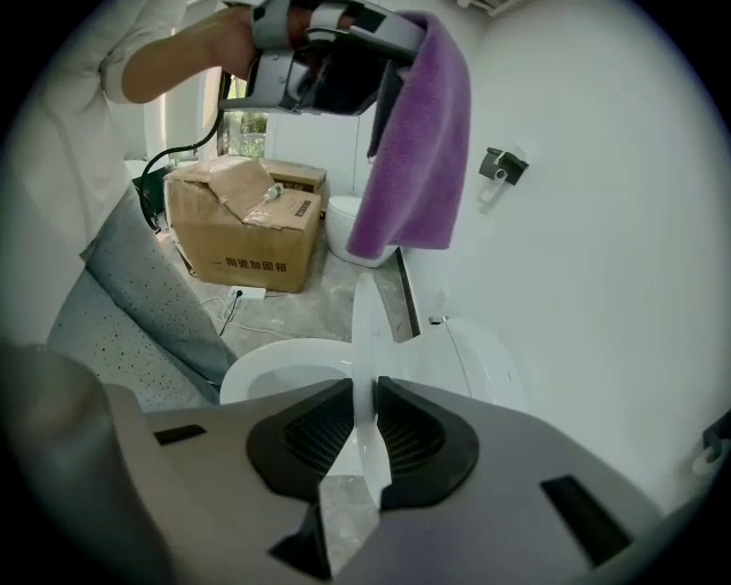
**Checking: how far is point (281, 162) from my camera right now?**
1.196 metres.

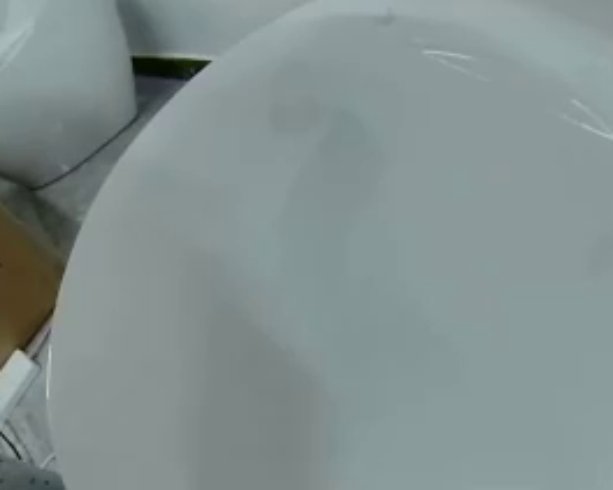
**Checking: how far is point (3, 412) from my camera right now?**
0.474 metres.

